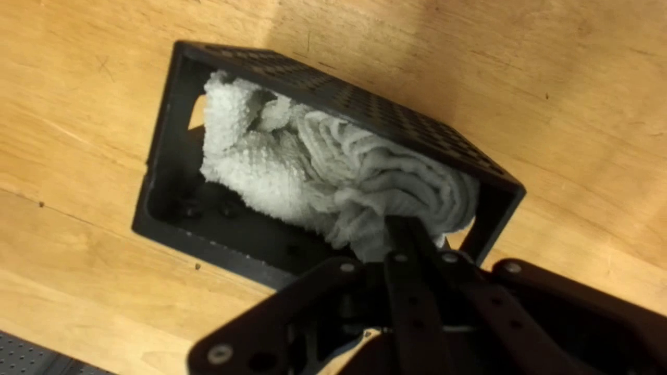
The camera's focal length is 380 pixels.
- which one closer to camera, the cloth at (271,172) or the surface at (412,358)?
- the surface at (412,358)
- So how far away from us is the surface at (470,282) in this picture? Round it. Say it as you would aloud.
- four inches
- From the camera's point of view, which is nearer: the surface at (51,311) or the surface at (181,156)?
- the surface at (181,156)
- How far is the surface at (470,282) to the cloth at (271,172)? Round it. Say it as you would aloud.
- four inches
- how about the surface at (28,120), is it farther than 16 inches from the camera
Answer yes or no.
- no
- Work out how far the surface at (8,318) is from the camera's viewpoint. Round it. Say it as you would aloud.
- fourteen inches
